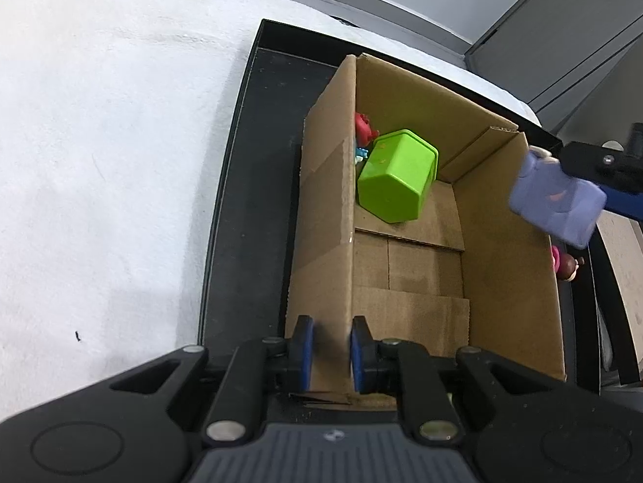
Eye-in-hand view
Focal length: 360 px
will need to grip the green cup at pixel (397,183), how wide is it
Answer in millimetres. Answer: Approximately 51 mm
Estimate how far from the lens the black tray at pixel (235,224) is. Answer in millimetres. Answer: Approximately 241 mm
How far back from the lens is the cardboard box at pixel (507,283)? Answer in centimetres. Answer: Approximately 24.8 cm
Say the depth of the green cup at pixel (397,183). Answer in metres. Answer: Approximately 0.244 m
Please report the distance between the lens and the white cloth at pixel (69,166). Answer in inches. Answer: Approximately 8.1 in
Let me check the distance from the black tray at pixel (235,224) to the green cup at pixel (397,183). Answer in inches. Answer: Approximately 4.5 in
